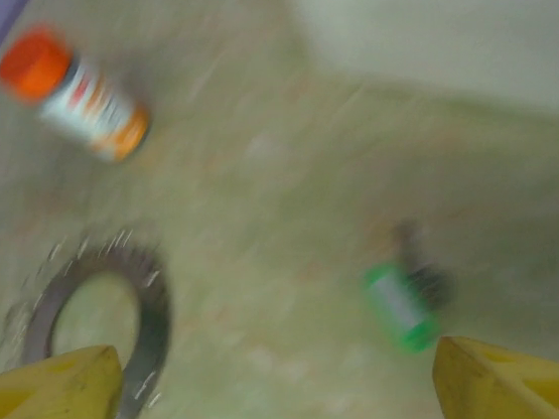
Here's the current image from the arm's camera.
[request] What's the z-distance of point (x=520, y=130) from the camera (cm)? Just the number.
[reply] 22.8
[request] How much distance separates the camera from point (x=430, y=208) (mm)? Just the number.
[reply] 231
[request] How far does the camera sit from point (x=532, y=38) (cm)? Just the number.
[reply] 18.6
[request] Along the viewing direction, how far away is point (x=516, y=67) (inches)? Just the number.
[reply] 8.1
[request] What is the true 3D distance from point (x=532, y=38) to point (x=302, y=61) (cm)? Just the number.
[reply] 16.5
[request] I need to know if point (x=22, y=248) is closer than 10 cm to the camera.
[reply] No.
